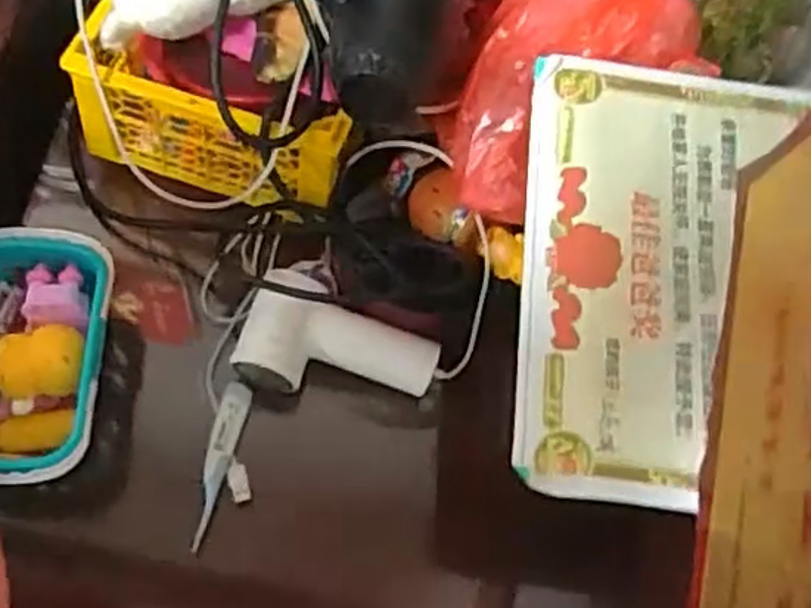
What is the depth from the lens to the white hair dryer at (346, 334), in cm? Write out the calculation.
Opposite edges: (244, 319), (426, 394)
Physical size across the view: about 15.5 cm
Apparent size = sqrt((426 - 244)^2 + (394 - 319)^2) = 197 px
Focal length: about 890 px
Depth = focal length * physical size / apparent size = 890 * 15.5 / 197 = 70.0 cm
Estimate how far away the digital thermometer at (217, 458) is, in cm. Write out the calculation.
Opposite edges: (225, 387), (199, 550)
Physical size across the view: about 12.5 cm
Apparent size = sqrt((225 - 199)^2 + (550 - 387)^2) = 165 px
Depth = focal length * physical size / apparent size = 890 * 12.5 / 165 = 67.4 cm
